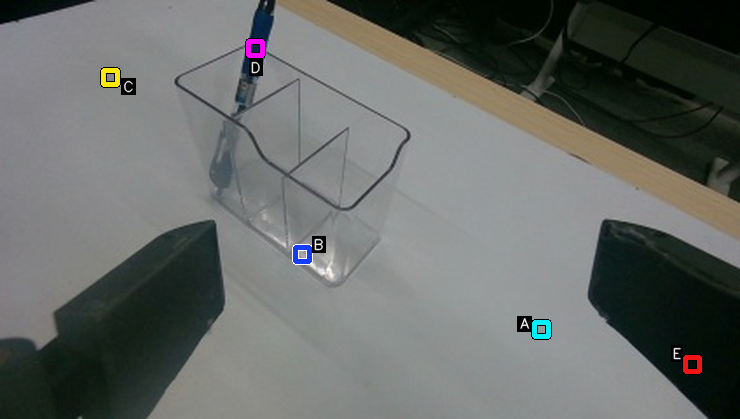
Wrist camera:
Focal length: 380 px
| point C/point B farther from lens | point C |
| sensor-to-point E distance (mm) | 65 |
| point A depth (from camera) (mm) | 260 |
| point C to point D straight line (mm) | 222 |
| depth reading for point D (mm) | 232 |
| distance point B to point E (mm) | 212 |
